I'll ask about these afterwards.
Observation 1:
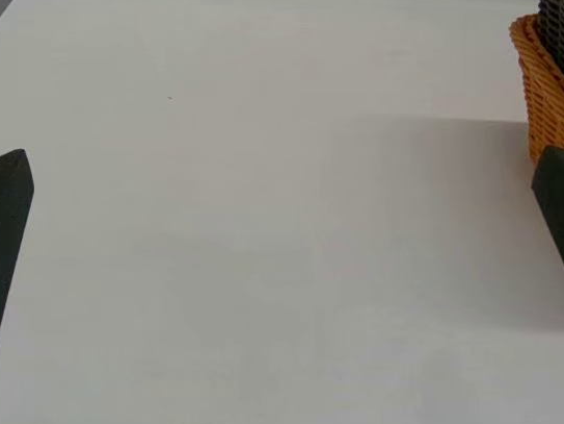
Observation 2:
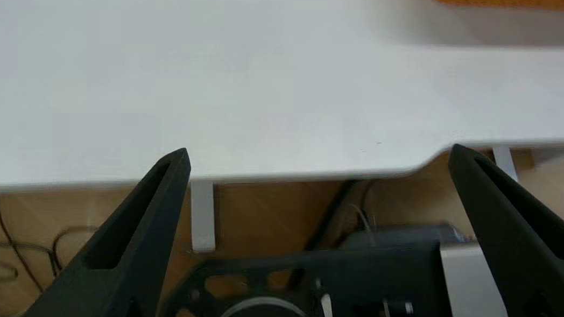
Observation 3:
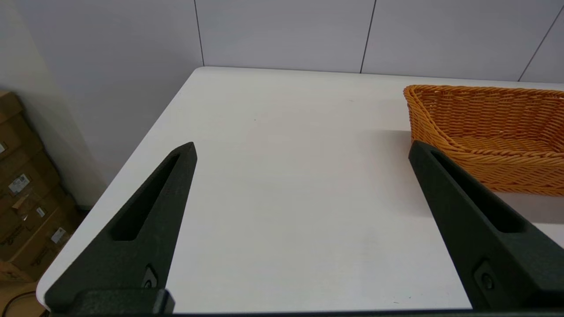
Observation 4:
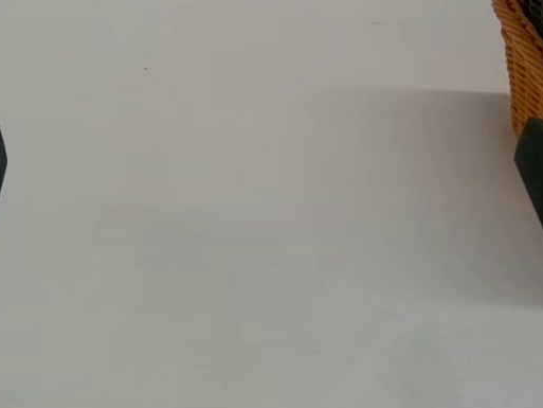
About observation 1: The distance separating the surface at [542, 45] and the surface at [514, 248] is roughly fourteen centimetres.
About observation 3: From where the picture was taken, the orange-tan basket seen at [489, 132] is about fifty-three centimetres away.
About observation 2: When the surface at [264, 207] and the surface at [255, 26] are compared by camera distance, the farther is the surface at [264, 207].
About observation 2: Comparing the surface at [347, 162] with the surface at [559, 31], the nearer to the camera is the surface at [347, 162].
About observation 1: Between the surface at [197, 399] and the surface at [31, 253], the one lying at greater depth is the surface at [31, 253].
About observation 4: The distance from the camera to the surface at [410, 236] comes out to forty-two centimetres.
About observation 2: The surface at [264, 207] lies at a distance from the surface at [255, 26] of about fifty-two centimetres.
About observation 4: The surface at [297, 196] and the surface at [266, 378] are thirteen centimetres apart.
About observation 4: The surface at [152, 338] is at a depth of thirty-four centimetres.
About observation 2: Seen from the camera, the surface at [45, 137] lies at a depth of twenty-nine centimetres.
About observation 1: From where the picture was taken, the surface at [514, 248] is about forty-three centimetres away.
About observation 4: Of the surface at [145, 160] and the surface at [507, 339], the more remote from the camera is the surface at [145, 160].
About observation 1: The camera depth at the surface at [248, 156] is forty-eight centimetres.
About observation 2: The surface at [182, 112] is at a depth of thirty-one centimetres.
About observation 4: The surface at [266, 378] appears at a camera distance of thirty-three centimetres.
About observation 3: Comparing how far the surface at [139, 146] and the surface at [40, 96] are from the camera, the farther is the surface at [40, 96].
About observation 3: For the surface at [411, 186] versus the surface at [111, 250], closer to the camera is the surface at [111, 250].
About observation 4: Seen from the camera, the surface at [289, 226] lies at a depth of forty-one centimetres.
